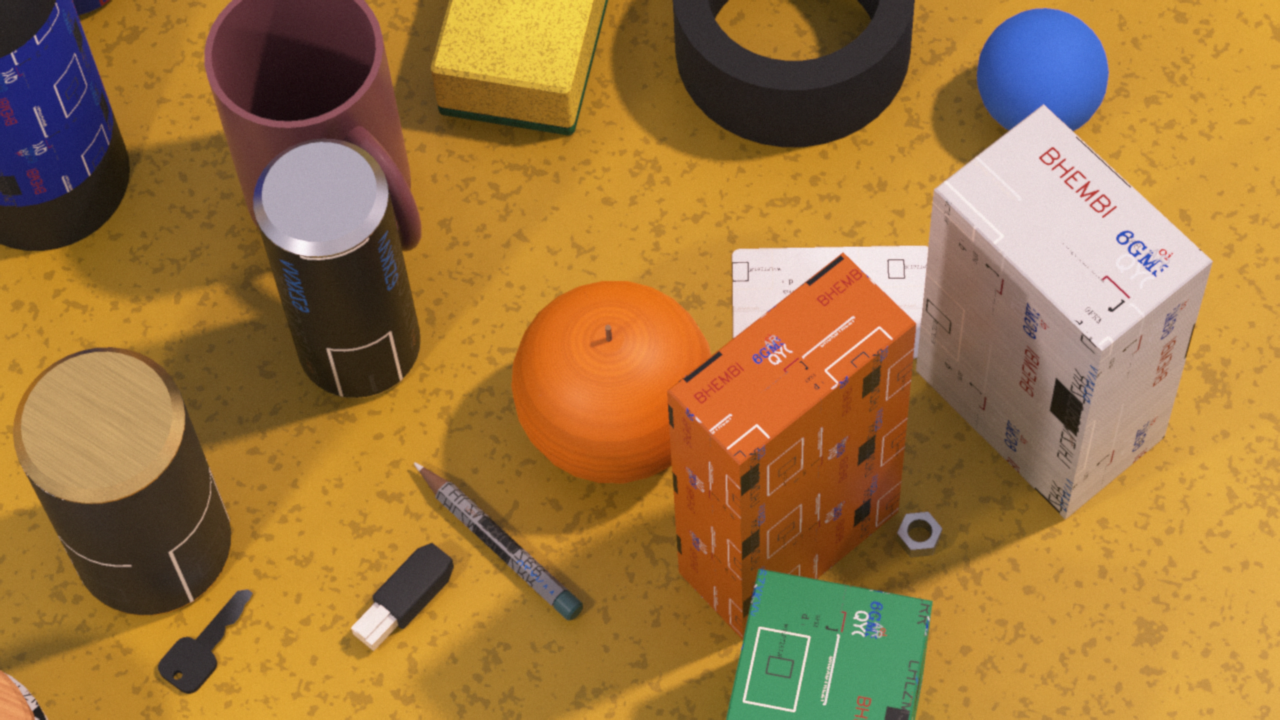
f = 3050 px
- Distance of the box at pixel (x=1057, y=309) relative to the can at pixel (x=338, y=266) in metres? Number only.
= 0.28
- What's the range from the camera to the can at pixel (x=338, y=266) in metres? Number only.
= 1.19
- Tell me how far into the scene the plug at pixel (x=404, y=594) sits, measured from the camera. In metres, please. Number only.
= 1.24
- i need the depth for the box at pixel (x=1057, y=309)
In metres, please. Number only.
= 1.13
